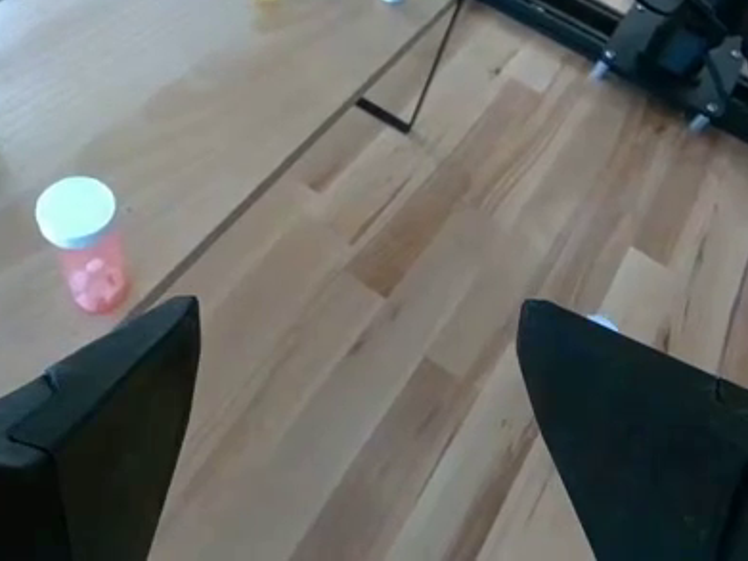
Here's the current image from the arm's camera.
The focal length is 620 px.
If someone said the camera shows the pink vial on the gripper's left, would you agree or disagree?
agree
To tow the pink vial further from the centre of the photo, which side of it should the rope be tied to, left or right?
left
